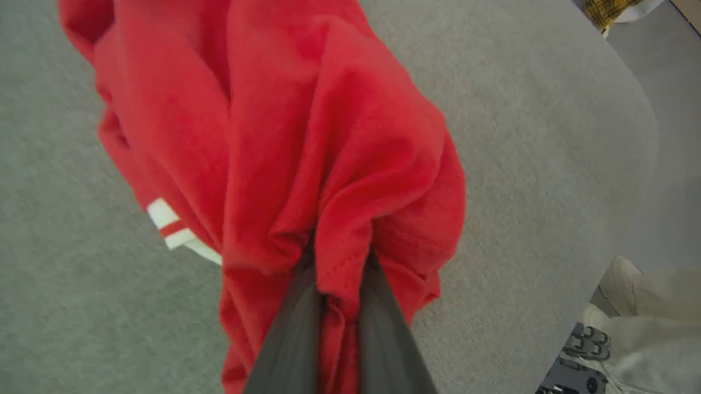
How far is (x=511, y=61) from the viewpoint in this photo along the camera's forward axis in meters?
0.24

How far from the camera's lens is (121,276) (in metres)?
0.12

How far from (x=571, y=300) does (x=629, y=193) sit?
133 mm

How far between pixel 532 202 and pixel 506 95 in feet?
0.30

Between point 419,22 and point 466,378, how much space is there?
0.26m

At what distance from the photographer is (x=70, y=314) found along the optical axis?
0.11 meters

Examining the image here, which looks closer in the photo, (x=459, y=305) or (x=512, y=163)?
(x=459, y=305)

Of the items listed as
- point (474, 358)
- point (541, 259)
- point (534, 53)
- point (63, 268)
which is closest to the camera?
point (63, 268)

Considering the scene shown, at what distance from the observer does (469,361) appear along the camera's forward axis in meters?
0.16

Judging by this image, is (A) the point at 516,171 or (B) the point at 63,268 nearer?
(B) the point at 63,268

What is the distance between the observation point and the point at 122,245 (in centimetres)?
12.0

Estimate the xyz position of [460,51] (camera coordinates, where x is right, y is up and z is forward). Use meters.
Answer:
(0.093, 0.116, 0.223)

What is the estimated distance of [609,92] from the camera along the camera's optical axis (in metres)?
0.27

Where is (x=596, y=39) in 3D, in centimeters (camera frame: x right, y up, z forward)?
(27.9, 17.1, 28.9)

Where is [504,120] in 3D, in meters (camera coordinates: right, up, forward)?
(0.124, 0.056, 0.213)

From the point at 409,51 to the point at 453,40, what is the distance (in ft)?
0.16

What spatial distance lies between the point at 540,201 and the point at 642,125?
195 millimetres

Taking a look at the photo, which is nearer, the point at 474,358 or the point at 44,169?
the point at 44,169

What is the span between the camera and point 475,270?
0.17 meters

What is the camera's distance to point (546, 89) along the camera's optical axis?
0.24m

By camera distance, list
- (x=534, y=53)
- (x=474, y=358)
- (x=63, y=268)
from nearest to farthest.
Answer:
(x=63, y=268)
(x=474, y=358)
(x=534, y=53)

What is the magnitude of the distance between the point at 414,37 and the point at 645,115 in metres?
0.28

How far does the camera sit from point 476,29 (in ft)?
0.78
